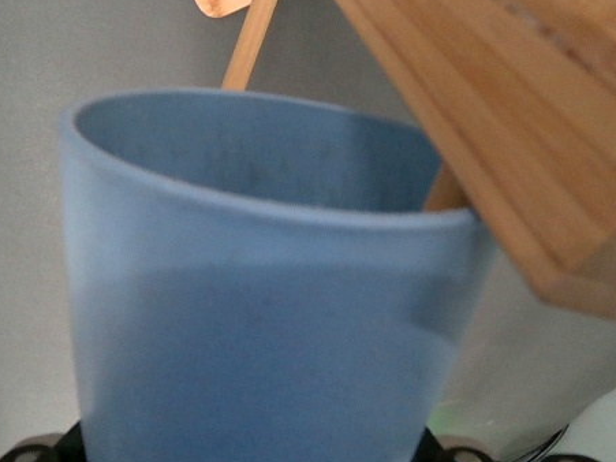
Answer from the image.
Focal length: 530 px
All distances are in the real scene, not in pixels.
the spot at (615,350) distance from the spot at (124,449):
95.0 centimetres
the spot at (185,224) → the spot at (131,216) length:
0.9 centimetres
depth reading for the spot at (124,449):
9.6 centimetres
